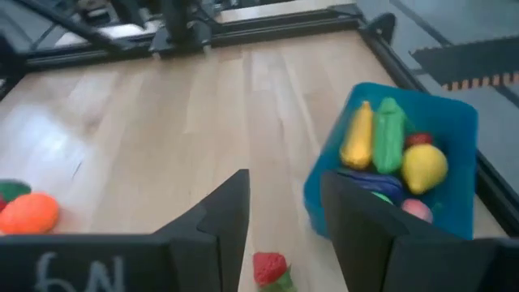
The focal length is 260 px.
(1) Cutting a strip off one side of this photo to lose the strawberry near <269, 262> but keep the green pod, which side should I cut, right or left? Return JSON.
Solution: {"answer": "left"}
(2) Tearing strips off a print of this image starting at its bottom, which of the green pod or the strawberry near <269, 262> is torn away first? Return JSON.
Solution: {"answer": "the strawberry"}
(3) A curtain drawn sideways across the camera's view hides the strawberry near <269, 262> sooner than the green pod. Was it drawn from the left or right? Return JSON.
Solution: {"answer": "left"}
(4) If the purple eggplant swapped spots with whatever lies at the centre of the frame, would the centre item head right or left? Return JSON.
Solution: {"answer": "right"}
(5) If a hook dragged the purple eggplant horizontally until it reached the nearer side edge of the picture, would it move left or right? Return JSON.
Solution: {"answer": "right"}
